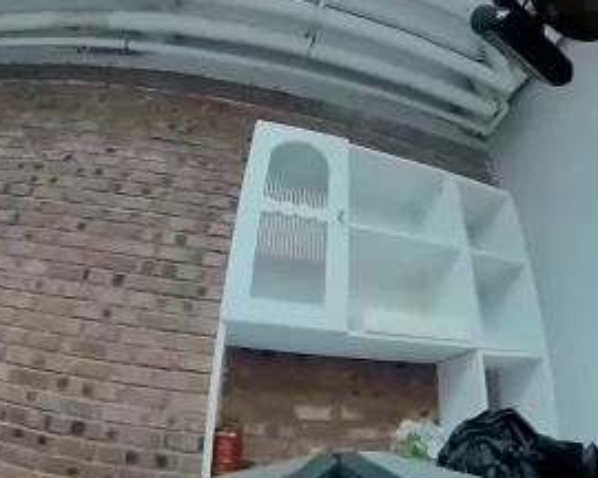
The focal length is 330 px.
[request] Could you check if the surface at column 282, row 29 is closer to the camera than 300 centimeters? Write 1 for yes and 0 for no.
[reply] 1
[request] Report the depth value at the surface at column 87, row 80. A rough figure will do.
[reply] approximately 148 centimeters
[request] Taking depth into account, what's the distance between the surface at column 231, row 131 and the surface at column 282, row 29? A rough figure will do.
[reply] approximately 55 centimeters
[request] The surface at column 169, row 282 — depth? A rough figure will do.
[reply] approximately 108 centimeters
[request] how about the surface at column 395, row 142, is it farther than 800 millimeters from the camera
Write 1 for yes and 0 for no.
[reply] 1
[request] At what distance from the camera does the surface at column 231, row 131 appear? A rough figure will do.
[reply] approximately 148 centimeters
